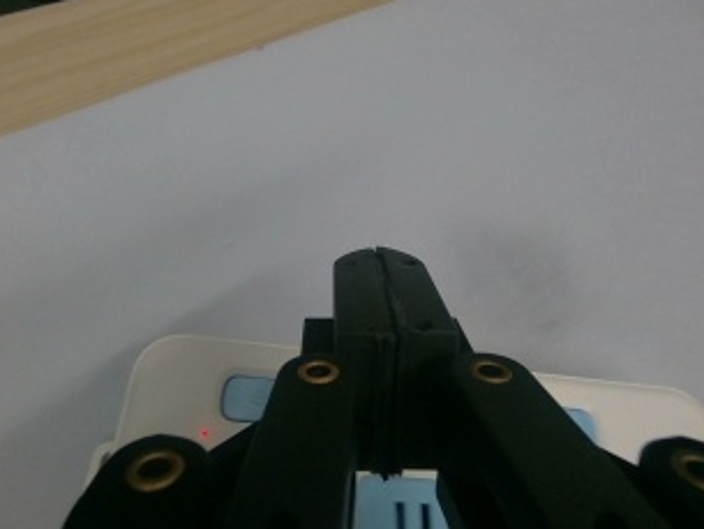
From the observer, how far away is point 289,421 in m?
0.062

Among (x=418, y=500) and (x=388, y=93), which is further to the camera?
(x=388, y=93)

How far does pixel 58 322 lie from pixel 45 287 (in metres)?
0.014

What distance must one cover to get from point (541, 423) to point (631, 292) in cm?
17.8

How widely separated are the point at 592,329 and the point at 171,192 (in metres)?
0.170

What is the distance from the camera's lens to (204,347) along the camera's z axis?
0.129m

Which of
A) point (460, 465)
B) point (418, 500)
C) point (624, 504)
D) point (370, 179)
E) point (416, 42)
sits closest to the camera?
point (624, 504)

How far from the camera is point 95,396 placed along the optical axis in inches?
5.71

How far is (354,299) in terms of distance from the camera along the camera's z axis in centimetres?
8.8

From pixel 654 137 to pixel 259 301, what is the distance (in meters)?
0.230

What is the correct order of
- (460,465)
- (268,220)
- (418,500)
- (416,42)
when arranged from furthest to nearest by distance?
(416,42) → (268,220) → (418,500) → (460,465)

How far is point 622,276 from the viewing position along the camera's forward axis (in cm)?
21.7

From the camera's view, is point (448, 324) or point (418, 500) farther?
point (418, 500)

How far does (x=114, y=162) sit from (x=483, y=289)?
15.0cm

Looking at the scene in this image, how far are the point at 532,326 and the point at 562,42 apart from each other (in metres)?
0.195

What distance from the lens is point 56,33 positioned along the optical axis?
0.799 feet

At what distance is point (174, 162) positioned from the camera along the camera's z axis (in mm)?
193

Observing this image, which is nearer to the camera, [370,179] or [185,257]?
[185,257]

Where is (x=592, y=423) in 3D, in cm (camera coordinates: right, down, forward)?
(6.8, 4.5, 14.5)

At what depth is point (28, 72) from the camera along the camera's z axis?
0.227 m

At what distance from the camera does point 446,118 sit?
0.792 ft

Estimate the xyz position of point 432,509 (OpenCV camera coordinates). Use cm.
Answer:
(1.9, 5.7, 11.9)

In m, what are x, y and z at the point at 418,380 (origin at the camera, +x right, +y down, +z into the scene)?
(0.010, 0.018, 0.080)
